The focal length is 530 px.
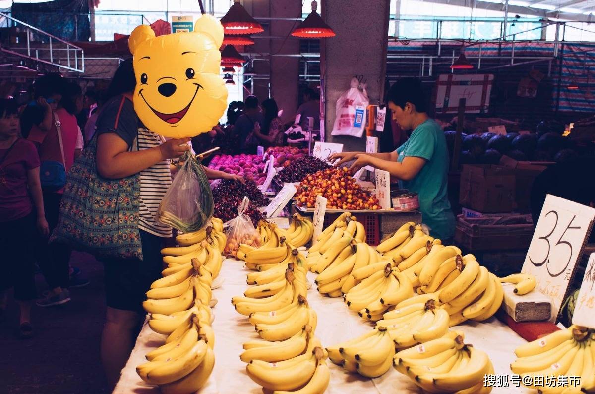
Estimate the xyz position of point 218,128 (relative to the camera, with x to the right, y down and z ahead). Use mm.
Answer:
(-1556, -1351, 10398)

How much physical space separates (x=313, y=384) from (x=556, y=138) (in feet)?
27.5

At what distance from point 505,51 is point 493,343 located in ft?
68.4

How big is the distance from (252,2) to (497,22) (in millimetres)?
9341

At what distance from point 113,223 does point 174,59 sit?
87 cm

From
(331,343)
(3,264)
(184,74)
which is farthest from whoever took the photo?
(3,264)

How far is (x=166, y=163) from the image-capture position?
2.93 metres

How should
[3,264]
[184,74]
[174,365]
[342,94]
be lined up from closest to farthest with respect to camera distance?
[174,365] < [184,74] < [3,264] < [342,94]

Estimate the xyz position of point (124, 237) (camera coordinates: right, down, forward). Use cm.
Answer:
(-87, 20, 267)

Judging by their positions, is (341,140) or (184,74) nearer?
(184,74)

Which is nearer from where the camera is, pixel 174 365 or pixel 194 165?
pixel 174 365

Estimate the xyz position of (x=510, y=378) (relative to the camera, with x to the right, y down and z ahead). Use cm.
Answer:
(71, 60, 175)

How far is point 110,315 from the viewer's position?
2805 millimetres

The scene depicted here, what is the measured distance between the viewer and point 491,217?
6.30 metres

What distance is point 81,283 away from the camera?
20.0 feet

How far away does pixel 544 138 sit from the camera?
871 cm

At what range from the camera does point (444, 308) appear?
2160 mm

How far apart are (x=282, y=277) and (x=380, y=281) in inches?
19.1

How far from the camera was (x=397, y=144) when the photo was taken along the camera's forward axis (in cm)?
765

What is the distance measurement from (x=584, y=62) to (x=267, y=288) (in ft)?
62.9

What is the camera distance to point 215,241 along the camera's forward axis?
3096 mm

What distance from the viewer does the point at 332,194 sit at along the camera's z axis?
3.93 metres
